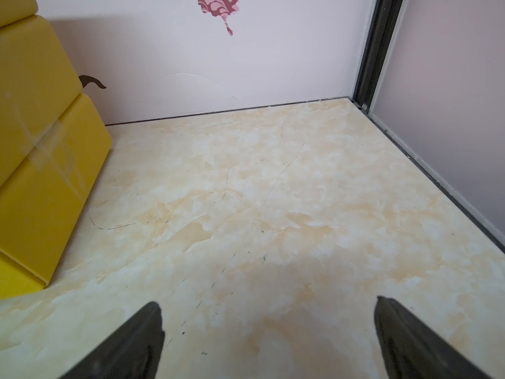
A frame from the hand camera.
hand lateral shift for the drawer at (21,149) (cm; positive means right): -20.4
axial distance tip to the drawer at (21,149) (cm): 11.0
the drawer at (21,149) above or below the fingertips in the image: above
